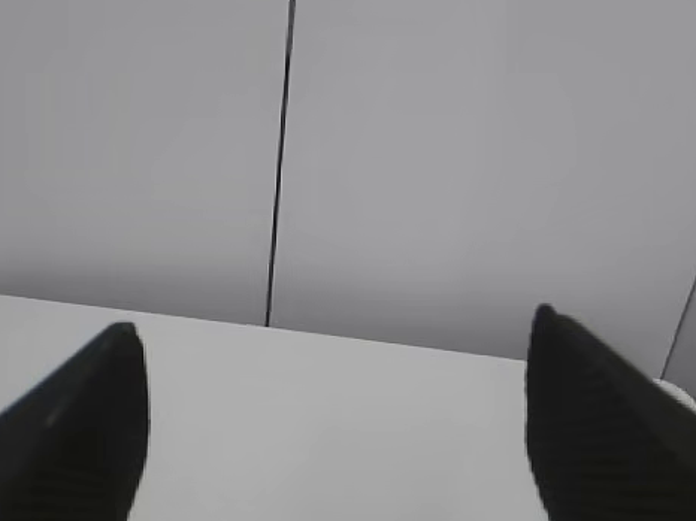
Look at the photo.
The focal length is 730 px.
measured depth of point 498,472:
525 mm
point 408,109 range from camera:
591 mm
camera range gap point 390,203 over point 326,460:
117 mm
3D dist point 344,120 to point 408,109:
53 mm
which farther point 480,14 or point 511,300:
point 511,300
